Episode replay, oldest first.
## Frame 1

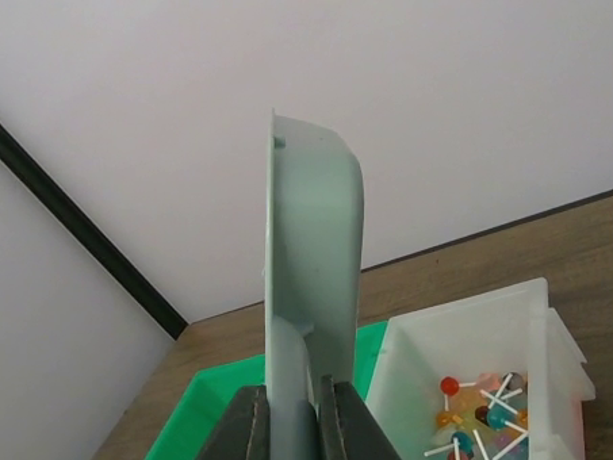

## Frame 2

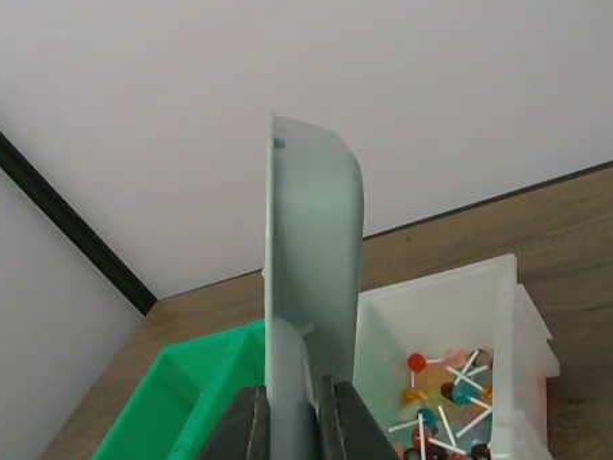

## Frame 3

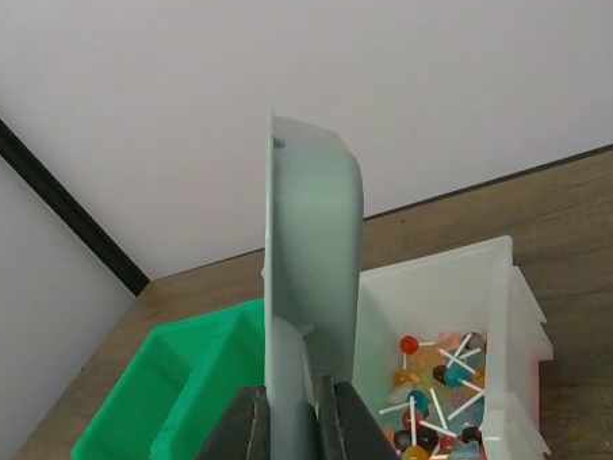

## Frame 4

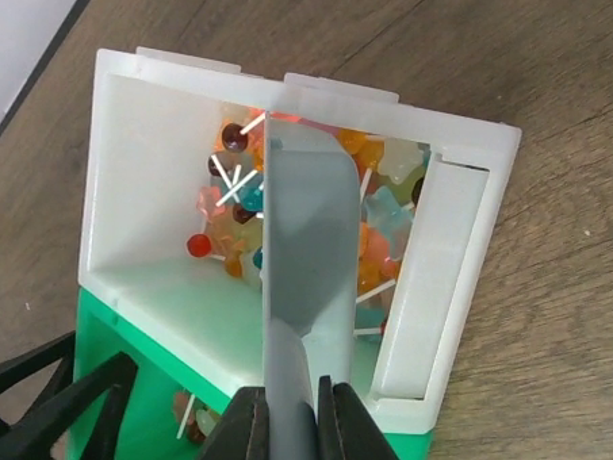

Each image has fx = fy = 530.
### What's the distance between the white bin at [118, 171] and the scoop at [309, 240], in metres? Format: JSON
{"value_m": 0.180}

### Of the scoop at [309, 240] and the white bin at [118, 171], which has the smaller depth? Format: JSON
{"value": "scoop"}

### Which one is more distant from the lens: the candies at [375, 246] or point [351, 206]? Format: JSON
{"value": "candies at [375, 246]"}

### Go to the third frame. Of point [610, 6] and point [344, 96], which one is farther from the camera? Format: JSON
{"value": "point [344, 96]"}

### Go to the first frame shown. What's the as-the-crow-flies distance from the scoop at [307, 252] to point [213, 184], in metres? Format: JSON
{"value_m": 0.633}

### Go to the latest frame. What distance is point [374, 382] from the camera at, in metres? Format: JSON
{"value_m": 0.203}

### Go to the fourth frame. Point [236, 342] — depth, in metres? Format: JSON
{"value_m": 0.223}

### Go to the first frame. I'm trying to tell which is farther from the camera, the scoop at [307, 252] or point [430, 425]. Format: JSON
{"value": "point [430, 425]"}

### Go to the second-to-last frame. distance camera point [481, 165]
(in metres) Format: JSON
{"value_m": 0.573}

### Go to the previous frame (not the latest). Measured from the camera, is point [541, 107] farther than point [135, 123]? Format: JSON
{"value": false}

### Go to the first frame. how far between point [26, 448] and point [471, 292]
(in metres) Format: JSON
{"value_m": 0.651}

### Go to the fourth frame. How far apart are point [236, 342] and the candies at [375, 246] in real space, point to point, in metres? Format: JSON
{"value_m": 0.073}

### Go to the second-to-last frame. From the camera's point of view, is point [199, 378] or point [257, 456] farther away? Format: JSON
{"value": "point [199, 378]"}

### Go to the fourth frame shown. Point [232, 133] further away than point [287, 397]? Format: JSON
{"value": true}

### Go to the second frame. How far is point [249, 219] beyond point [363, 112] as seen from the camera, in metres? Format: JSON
{"value_m": 0.165}

